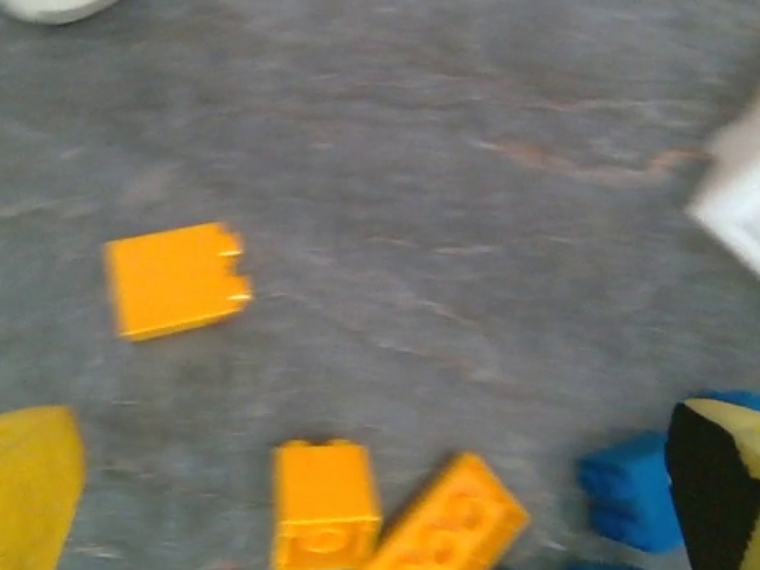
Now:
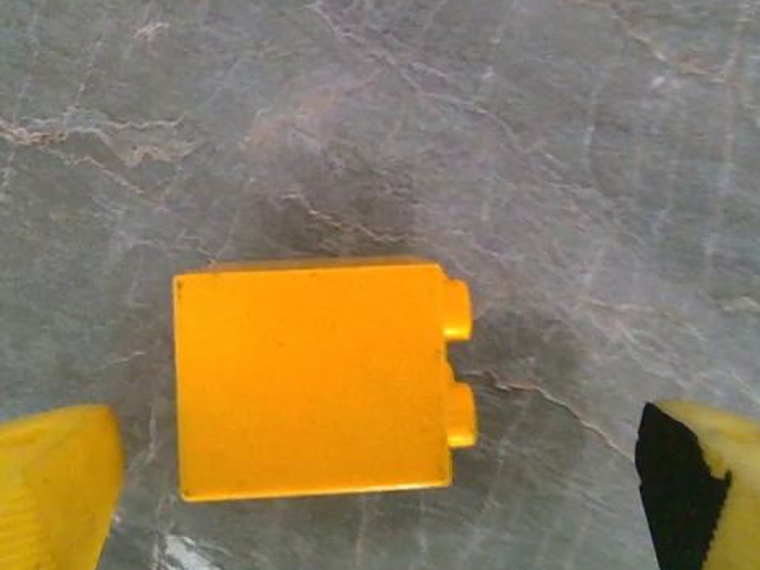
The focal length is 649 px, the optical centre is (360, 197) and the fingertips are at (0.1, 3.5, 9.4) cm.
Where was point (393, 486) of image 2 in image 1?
[210, 315]
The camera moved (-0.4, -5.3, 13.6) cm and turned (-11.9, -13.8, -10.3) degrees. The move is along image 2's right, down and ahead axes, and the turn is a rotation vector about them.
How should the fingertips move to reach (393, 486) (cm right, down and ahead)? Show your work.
Same point in image 1: (210, 315)
Lens distortion: small
With the camera's turn undone = (210, 315) rotated by (11.9, 13.8, 10.3) degrees = (364, 164)
Parallax in y = 164 - 486 = -322 px
Pixels from centre = 164 - 197 = -33 px
Depth = (focal length * move down - pixels from centre * move ahead) / parallax = (649 * (-5.3) - (-33) * 13.6) / (-322) = (-3439.7 - (-448.8)) / (-322) = -2990.9 / (-322) = 9.3 cm
Right of the camera = (x - centre x) * depth / focal length = (393 - 360) * 9.3 / 649 = 0.5 cm
Down from the camera = (y - centre y) * depth / focal length = (486 - 197) * 9.3 / 649 = 4.1 cm
Offset = (right, down, depth) - fingertips = (0.5, 4.1, 9.3) - (0.1, 3.5, 9.4) = (0.4, 0.6, -0.1) cm
Between the fingers? yes
